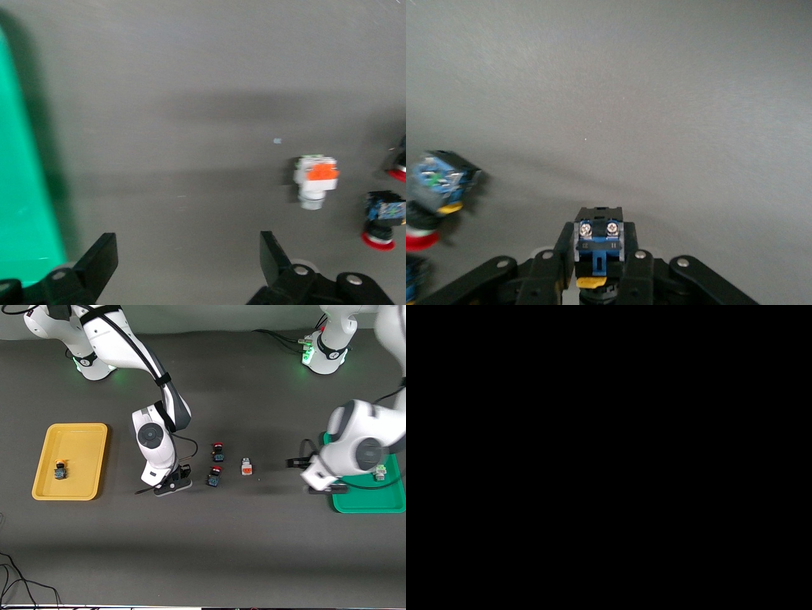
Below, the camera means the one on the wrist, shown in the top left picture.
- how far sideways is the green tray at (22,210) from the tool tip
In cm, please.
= left by 21.6
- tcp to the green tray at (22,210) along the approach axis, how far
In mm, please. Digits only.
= 136
